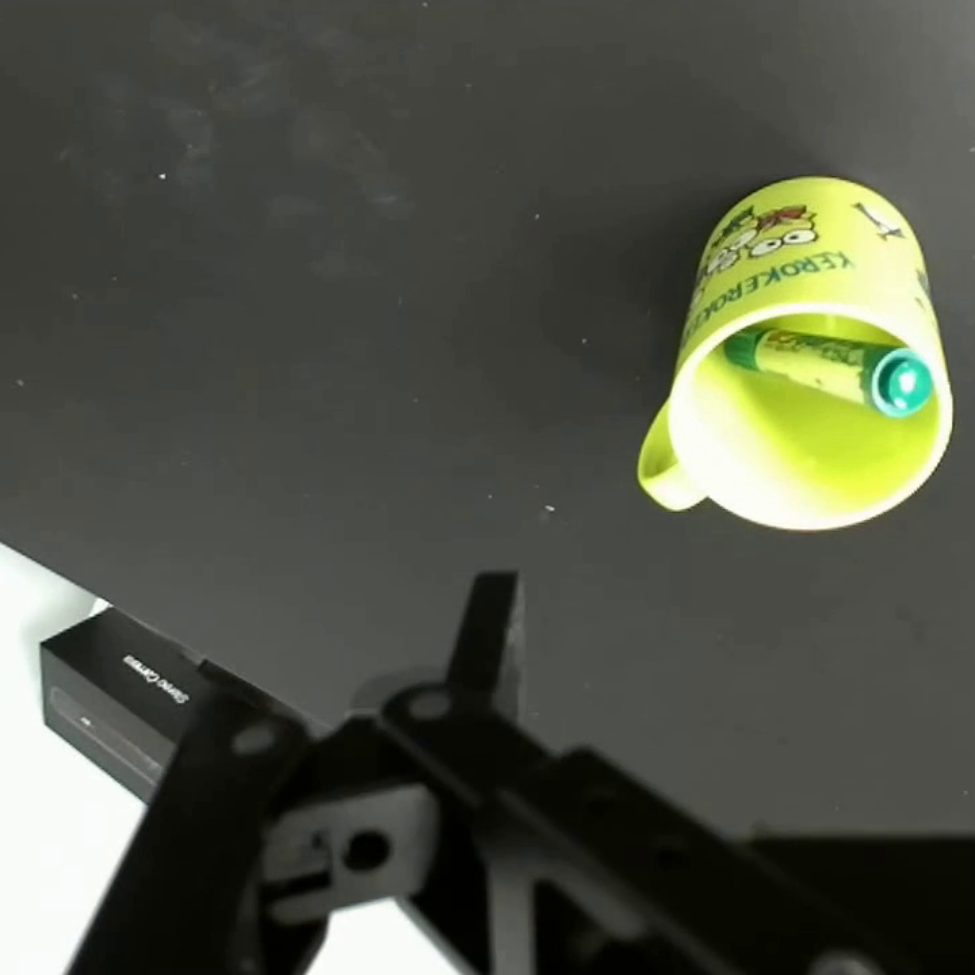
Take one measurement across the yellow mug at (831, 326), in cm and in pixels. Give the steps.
Actual span: about 12.2 cm
Edge pixels: (769, 525), (874, 193)
Span in the image = sqrt((874 - 769)^2 + (525 - 193)^2) = 348 px
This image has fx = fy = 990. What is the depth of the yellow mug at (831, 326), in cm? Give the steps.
Distance = focal length * actual span / span in the image = 990 * 12.2 / 348 = 34.7 cm
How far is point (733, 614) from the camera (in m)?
0.509
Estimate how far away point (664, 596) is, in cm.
50.8
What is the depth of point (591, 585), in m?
0.511
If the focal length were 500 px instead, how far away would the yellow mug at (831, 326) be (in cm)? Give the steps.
Distance = focal length * actual span / span in the image = 500 * 12.2 / 348 = 17.5 cm
